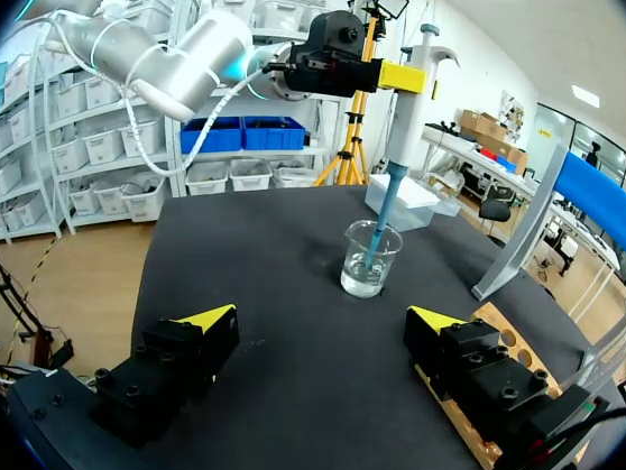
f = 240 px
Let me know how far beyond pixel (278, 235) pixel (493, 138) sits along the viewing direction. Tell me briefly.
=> By about 6.1 ft.
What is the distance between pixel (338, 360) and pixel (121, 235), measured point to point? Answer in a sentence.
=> They're about 6.2 ft apart.
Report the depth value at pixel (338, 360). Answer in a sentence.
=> It's about 0.7 ft away.
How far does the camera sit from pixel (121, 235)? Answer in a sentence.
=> That's 4.5 ft.
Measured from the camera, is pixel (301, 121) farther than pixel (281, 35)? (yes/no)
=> yes
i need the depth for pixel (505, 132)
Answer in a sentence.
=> Its depth is about 8.5 ft.
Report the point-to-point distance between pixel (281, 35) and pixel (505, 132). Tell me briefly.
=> Around 12.0 ft, point to point.
